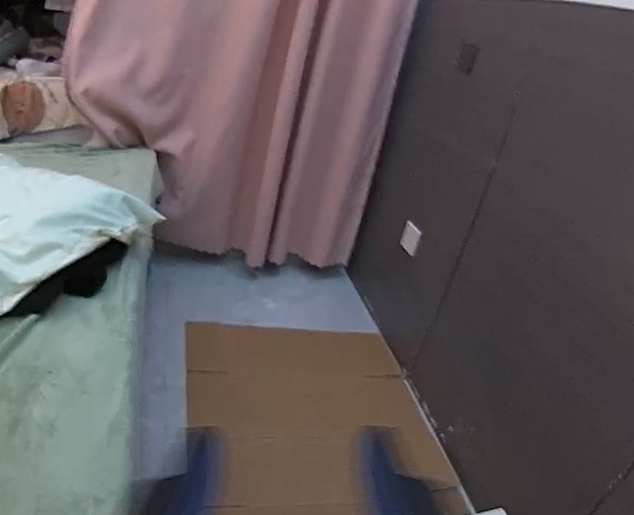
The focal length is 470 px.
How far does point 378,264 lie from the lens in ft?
5.67

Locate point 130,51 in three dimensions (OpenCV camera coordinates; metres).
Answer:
(-0.568, -0.668, 1.304)

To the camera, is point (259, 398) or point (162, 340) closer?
point (259, 398)

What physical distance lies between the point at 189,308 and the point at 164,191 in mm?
438

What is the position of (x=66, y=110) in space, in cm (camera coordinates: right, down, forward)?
(-86.3, -54.6, 143.7)

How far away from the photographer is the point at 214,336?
4.667ft

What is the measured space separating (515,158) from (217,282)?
3.672 ft

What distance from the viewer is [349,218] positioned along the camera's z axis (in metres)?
1.83

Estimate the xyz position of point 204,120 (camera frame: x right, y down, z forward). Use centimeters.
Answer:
(-37.3, -47.0, 151.8)

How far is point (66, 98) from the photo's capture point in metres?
1.42

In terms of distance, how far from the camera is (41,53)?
1808mm

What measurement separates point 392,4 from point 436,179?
646 millimetres

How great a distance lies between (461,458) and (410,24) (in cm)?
143.7

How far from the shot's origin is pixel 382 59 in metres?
1.55

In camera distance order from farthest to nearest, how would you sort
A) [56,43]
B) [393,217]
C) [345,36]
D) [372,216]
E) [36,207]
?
[56,43], [372,216], [393,217], [345,36], [36,207]

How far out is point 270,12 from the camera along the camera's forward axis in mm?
1372

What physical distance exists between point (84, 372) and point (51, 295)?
0.16 metres

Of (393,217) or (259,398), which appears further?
(393,217)

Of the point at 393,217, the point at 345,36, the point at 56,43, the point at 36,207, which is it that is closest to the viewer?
the point at 36,207

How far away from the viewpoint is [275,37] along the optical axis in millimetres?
1441

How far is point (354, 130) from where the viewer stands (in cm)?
162.9

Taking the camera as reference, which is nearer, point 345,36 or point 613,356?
point 613,356

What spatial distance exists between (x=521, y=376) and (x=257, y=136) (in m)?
1.13
